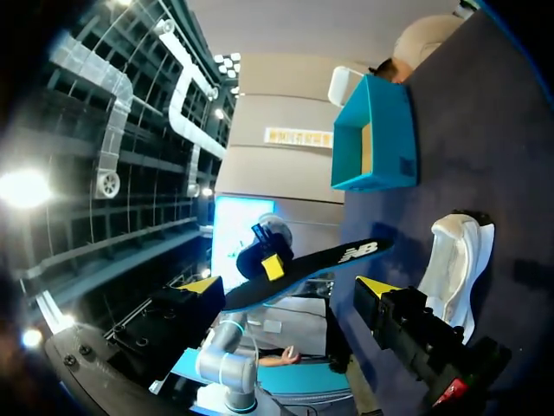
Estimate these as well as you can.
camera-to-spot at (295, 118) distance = 2.16 meters
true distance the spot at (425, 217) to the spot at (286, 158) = 1.96 meters
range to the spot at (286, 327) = 0.89 meters
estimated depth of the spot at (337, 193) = 2.05 meters
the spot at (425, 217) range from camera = 0.34 meters
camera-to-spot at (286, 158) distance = 2.14 meters
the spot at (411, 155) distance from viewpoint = 0.37 meters
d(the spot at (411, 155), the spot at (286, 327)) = 1.00 meters
